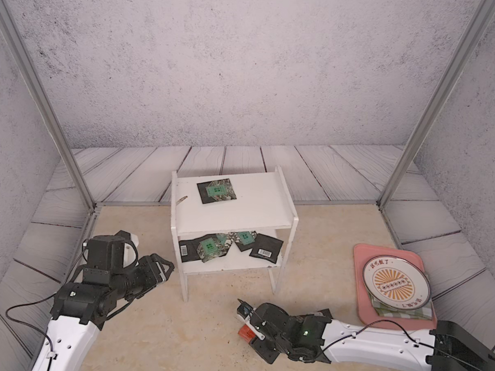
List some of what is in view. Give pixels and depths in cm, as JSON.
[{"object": "green tea bag top shelf", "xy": [219, 189], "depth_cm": 80.0}, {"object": "black barcode tea bag", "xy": [264, 247], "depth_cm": 88.3}, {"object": "small green tea bag", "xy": [245, 240], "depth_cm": 91.0}, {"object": "black barcode tea bag", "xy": [187, 249], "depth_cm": 89.1}, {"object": "round patterned plate", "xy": [394, 282], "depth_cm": 98.6}, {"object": "green crumpled tea bag", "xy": [217, 246], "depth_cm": 88.7}]
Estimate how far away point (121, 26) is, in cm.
80.8
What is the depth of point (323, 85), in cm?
92.6
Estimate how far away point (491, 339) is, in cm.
78.3
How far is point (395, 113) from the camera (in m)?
0.99
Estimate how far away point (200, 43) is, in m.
0.84
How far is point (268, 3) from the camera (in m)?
0.77
